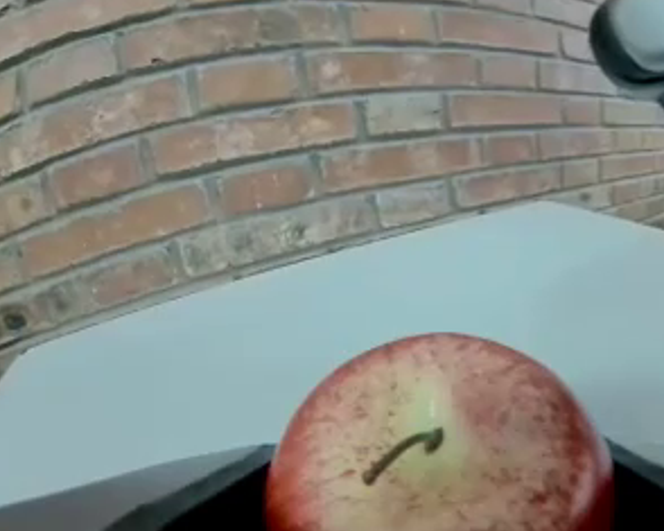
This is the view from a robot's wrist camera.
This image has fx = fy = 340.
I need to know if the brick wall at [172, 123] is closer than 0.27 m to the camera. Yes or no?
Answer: no
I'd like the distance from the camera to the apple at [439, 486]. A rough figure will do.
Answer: about 0.07 m
